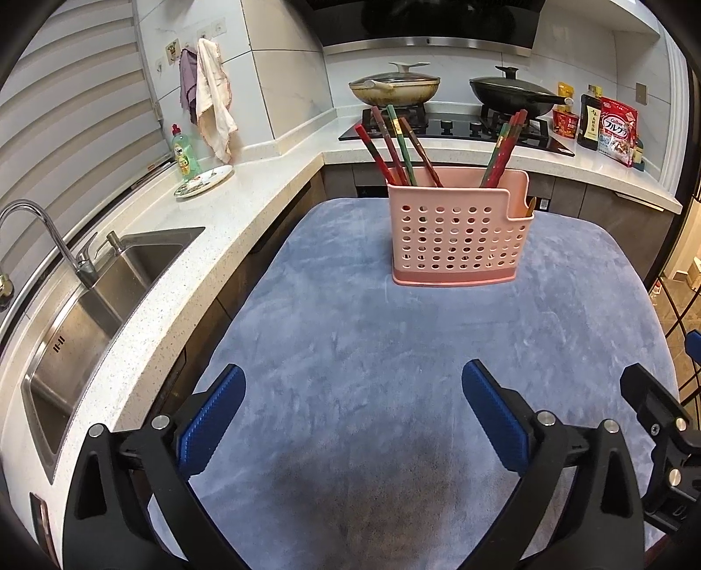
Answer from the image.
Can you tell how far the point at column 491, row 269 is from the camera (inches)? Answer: Roughly 13.1 inches from the viewpoint.
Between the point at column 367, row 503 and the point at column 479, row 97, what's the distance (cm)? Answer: Best guess: 105.6 centimeters.
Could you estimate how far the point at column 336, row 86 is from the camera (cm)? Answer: Roughly 100.9 centimeters from the viewpoint.
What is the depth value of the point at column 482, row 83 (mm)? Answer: About 612 millimeters.
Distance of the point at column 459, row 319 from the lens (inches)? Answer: Estimated at 12.3 inches.
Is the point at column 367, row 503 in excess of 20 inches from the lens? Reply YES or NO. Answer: NO
